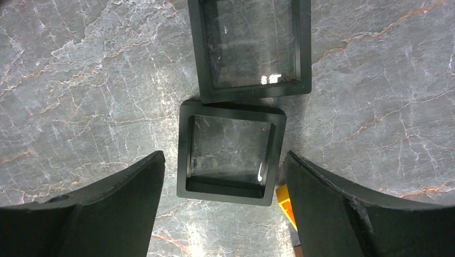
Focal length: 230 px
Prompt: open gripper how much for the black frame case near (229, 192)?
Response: 7 cm

